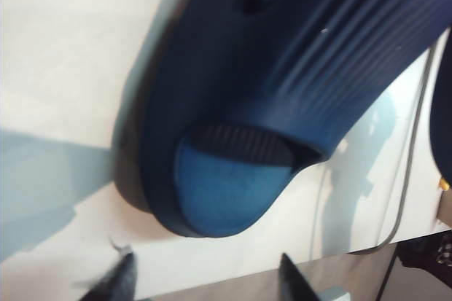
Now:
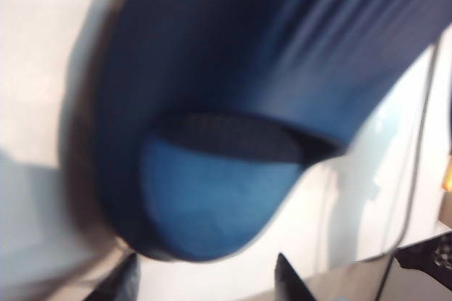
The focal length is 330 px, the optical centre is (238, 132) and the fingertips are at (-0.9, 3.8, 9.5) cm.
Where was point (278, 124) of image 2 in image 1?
[275, 134]
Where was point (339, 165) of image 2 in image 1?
[333, 163]
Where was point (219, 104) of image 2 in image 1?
[232, 118]
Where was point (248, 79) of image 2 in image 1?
[255, 101]
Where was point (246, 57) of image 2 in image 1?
[254, 85]
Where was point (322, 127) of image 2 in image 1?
[309, 139]
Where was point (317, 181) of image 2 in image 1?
[313, 177]
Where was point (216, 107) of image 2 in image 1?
[230, 120]
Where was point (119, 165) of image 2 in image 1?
[161, 159]
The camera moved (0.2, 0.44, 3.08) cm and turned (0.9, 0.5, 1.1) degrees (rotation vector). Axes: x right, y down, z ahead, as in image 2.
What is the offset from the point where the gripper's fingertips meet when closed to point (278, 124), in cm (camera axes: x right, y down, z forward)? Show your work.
Match in image 1: (275, 134)
Lens distortion: small
Corrected for the turn = (275, 134) rotated by (-0.9, -0.5, -1.1) degrees = (272, 138)
Parallax in y = 138 - 124 = 14 px
Pixels from centre = 138 - 132 = 6 px
Depth = (focal length · move down - pixels from centre · move ahead) / parallax = (330 · 0.44 - 6 · 3.08) / 14 = (145.2 - 18.48) / 14 = 126.72 / 14 = 9.1 cm
Right of the camera = (x - centre x) · depth / focal length = (278 - 238) · 9.1 / 330 = 1.1 cm
Down from the camera = (y - centre y) · depth / focal length = (124 - 132) · 9.1 / 330 = -0.2 cm
Offset = (right, down, depth) - fingertips = (1.1, -0.2, 9.1) - (-0.9, 3.8, 9.5) = (2.0, -4.0, -0.4) cm
Is that point where the fingertips would close? no
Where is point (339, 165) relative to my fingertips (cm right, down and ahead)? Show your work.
Match in image 1: (333, 163)
Lens distortion: small
Corrected for the turn = (333, 163) rotated by (-0.9, -0.5, -1.1) degrees = (331, 166)
Parallax in x = 331 - 339 = -8 px, too small to triangulate
Depth ≈ 26.2 cm
Right of the camera = (x - centre x) · depth / focal length = (339 - 238) · 26.2 / 330 = 8.0 cm
Down from the camera = (y - centre y) · depth / focal length = (165 - 132) · 26.2 / 330 = 2.6 cm
Offset = (right, down, depth) - fingertips = (8.0, 2.6, 26.2) - (-0.9, 3.8, 9.5) = (8.9, -1.2, 16.7) cm
Is that point where the fingertips would close? no
